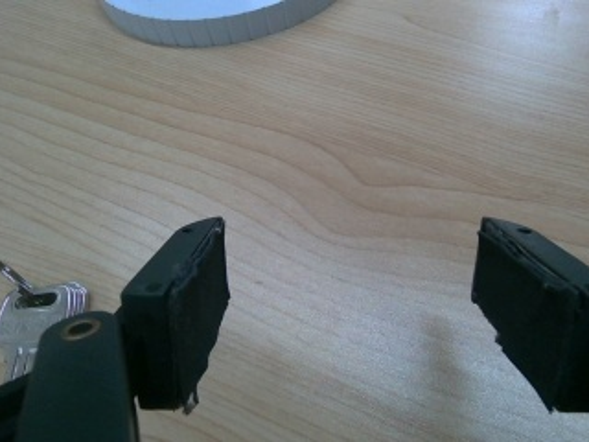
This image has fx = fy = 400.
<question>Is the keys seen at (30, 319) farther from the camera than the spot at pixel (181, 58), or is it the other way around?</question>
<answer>spot at pixel (181, 58)</answer>
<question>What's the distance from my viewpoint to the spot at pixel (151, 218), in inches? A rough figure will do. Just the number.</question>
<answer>6</answer>
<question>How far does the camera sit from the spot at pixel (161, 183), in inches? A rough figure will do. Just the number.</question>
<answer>7</answer>
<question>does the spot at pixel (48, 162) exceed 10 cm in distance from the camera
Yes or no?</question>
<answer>yes</answer>
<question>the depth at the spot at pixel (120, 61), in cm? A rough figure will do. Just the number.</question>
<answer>22</answer>
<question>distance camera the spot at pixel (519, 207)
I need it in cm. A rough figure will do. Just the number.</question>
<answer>15</answer>
